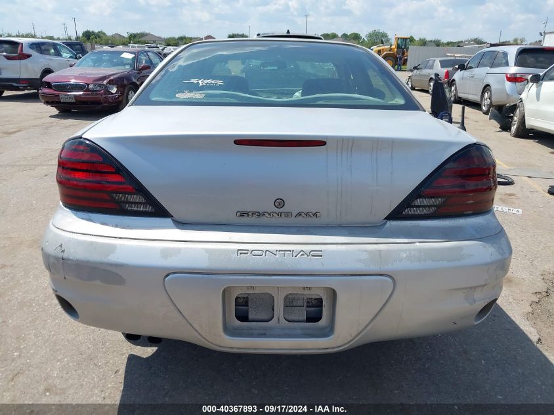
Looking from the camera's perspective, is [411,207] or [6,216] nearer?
[411,207]

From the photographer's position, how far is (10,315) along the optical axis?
275 cm

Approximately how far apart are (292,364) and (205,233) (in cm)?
102

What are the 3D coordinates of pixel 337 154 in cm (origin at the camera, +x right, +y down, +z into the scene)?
(23, -20, 174)

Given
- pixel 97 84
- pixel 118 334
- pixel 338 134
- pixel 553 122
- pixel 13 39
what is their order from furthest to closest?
pixel 13 39, pixel 97 84, pixel 553 122, pixel 118 334, pixel 338 134

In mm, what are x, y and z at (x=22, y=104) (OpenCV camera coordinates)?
(-7281, -2950, 13161)

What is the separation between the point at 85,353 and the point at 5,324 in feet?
2.02

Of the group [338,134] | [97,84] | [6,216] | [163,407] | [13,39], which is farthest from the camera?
[13,39]

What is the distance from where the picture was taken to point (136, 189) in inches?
70.0

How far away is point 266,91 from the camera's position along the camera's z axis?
2588mm

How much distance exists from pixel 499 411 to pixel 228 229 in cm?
148

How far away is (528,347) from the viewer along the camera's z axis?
2519mm

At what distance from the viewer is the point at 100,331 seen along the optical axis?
2.63 metres

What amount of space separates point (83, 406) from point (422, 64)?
19.2 meters

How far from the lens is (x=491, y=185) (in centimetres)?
193

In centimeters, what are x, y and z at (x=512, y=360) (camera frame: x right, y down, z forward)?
(123, 80, 241)

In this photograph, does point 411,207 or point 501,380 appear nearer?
point 411,207

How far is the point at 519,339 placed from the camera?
2.59 m

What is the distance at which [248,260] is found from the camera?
5.50 feet

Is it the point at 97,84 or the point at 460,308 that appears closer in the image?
the point at 460,308

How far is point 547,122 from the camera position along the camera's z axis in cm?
759

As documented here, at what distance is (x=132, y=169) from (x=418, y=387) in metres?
1.67

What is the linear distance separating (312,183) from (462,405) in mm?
1281
